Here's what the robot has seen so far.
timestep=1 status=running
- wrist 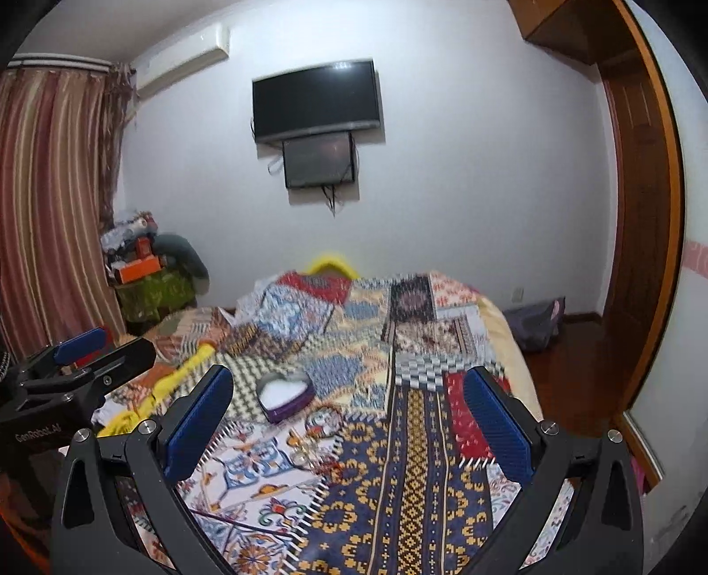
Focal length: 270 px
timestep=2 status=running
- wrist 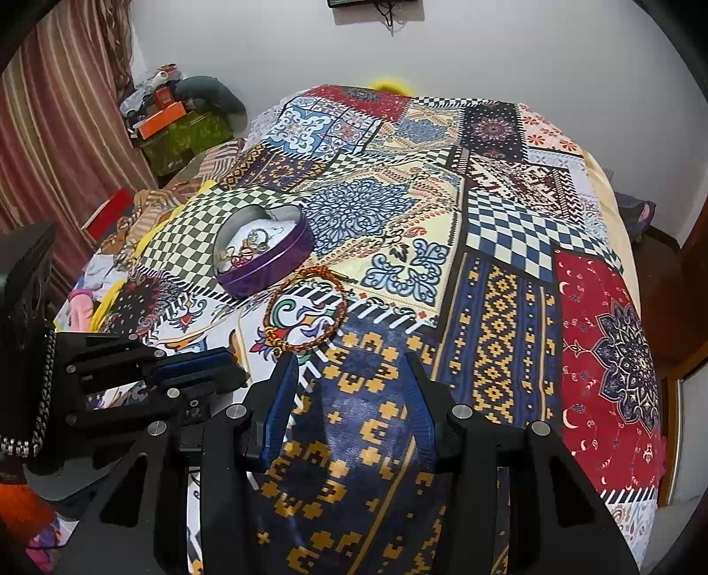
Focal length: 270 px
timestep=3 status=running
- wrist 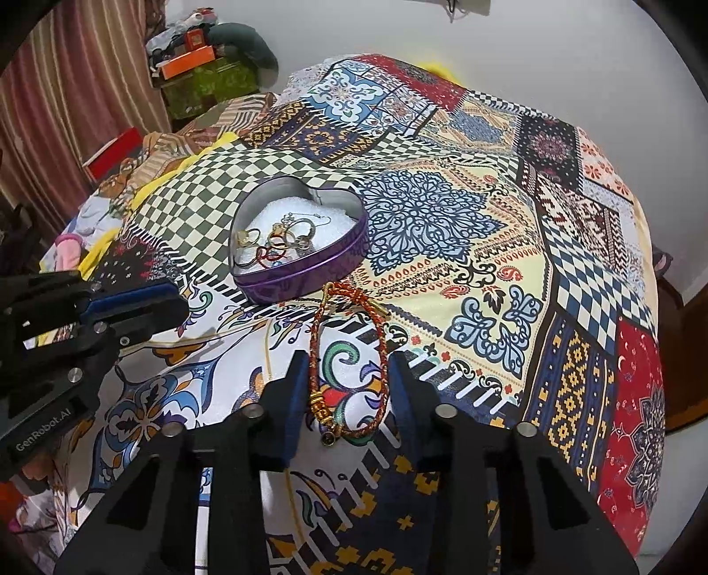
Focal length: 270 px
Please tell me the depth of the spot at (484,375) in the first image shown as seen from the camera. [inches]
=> 4.0
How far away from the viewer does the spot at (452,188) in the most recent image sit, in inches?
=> 8.9
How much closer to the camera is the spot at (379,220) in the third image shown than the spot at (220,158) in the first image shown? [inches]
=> 50.0
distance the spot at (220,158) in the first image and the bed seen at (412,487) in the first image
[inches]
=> 73.0
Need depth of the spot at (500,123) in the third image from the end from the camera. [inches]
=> 46.5
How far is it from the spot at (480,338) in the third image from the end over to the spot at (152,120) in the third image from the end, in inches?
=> 96.5
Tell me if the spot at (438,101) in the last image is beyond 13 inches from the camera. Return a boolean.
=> true
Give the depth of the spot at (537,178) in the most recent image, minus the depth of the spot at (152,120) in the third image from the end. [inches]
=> -44.9
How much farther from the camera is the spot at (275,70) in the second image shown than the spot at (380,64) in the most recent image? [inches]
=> 25.7
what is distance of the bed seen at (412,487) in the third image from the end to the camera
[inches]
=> 8.9
